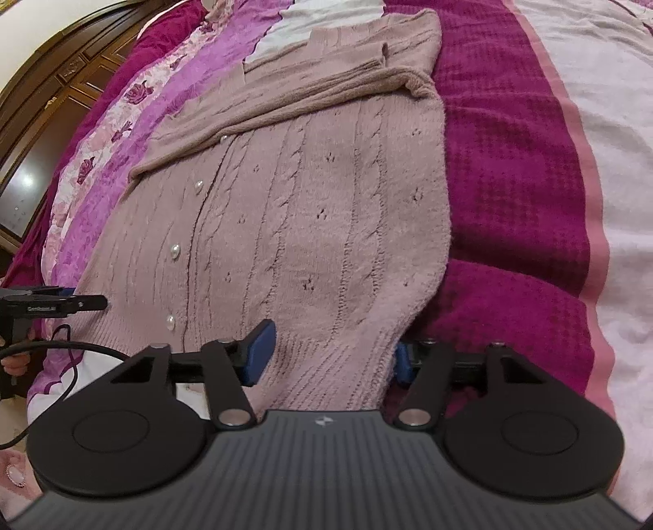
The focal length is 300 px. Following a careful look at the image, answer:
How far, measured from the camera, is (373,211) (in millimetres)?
183

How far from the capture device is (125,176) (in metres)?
0.460

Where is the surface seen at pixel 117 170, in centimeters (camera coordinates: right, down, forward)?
(-47.3, -18.8, 55.5)

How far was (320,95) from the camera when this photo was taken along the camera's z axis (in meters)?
0.254

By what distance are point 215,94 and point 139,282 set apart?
0.354 metres

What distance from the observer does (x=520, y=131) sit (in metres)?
0.162

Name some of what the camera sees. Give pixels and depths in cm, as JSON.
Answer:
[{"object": "magenta blanket", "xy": [510, 184], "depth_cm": 15.2}]

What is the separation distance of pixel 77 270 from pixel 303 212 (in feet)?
1.477

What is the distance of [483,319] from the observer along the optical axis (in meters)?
0.119

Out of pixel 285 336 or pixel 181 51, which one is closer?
pixel 285 336

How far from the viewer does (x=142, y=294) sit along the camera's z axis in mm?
270

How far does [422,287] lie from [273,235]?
4.57 inches

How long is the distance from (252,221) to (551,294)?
20.3 centimetres

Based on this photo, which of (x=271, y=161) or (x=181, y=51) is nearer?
(x=271, y=161)

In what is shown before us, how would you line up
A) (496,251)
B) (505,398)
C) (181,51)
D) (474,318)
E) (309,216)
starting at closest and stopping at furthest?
(505,398), (474,318), (496,251), (309,216), (181,51)

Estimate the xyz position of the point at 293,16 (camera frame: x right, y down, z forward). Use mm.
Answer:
(-75, -547, 544)

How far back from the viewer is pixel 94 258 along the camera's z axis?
0.358m

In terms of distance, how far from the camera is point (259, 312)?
7.64 inches
